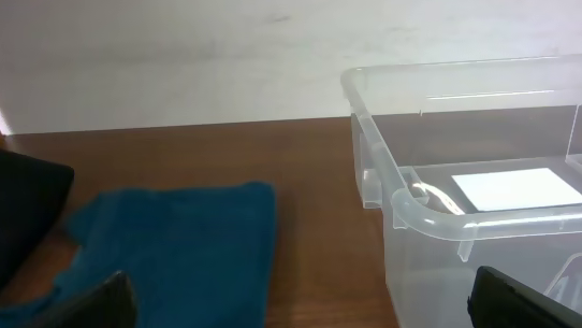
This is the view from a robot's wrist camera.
distance camera to the spot at pixel (91, 260): 305 millimetres
lens-to-spot at pixel (171, 199) distance: 364 millimetres
depth at the spot at pixel (425, 85): 396 millimetres
est. distance the spot at pixel (425, 85) to the spot at pixel (434, 239): 264 millimetres
depth at the spot at pixel (578, 56): 377 millimetres
straight-line distance the spot at pixel (578, 56) to the spot at pixel (171, 199): 476 millimetres
